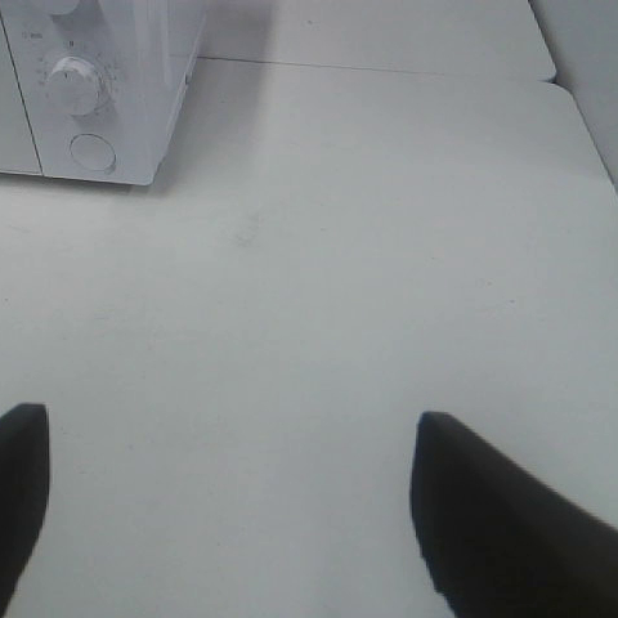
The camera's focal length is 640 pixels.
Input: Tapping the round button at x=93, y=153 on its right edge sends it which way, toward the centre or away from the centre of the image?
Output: away from the centre
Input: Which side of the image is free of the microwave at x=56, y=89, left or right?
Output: right
